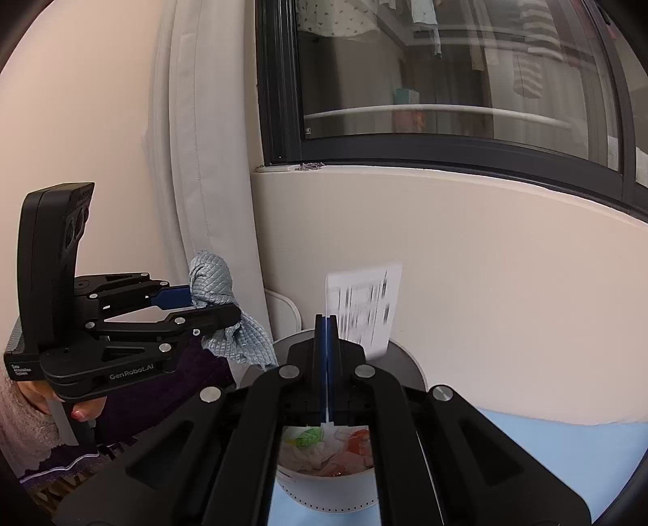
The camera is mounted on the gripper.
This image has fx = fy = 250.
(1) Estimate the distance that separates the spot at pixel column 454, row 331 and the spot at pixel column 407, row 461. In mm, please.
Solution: Best guess: 425 millimeters.
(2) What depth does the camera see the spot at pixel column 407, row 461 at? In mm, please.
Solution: It's about 43 millimeters away.
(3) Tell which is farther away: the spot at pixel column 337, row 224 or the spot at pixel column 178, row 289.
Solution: The spot at pixel column 337, row 224 sits farther back.
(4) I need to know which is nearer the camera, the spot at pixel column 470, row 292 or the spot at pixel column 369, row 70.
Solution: It looks like the spot at pixel column 470, row 292 is nearer.
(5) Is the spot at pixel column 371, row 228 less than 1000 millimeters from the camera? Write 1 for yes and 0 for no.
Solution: 1
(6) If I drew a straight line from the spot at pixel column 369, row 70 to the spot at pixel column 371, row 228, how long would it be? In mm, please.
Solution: I get 351 millimeters.
